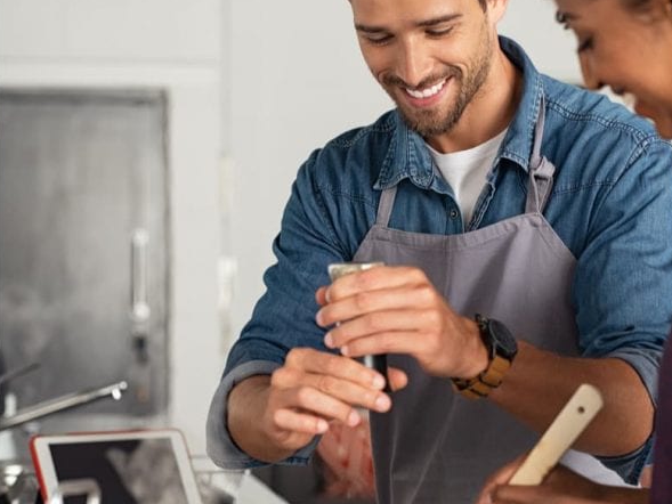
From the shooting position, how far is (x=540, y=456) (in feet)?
4.51

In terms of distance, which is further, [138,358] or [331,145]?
[138,358]

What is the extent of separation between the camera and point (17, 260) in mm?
6081

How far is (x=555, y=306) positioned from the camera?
2.02 m

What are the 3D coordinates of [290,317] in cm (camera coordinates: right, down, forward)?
(-7, 9, 207)

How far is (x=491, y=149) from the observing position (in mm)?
2079

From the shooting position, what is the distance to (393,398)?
2152 mm

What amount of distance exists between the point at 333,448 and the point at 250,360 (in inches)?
69.1

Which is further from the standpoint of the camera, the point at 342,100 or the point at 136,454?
the point at 342,100

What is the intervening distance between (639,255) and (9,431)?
10.5 ft

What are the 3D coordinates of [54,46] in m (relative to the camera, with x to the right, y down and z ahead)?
(-1.16, -0.85, 5.92)

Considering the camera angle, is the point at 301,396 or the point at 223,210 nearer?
the point at 301,396

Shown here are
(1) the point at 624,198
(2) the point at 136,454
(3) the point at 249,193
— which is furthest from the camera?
(3) the point at 249,193

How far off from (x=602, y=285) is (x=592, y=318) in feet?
0.18

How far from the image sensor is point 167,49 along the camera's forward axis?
6.02 m

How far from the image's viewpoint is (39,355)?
6.05 meters

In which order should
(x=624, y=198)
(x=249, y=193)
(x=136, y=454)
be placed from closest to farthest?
(x=136, y=454) < (x=624, y=198) < (x=249, y=193)

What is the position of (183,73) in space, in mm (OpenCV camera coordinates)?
(-641, -748, 6042)

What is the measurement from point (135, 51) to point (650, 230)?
14.3 feet

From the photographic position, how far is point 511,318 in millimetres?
2042

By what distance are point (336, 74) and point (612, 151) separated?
4227 millimetres

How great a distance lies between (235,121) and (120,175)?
1.78 ft

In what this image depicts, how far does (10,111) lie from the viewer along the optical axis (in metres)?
6.04
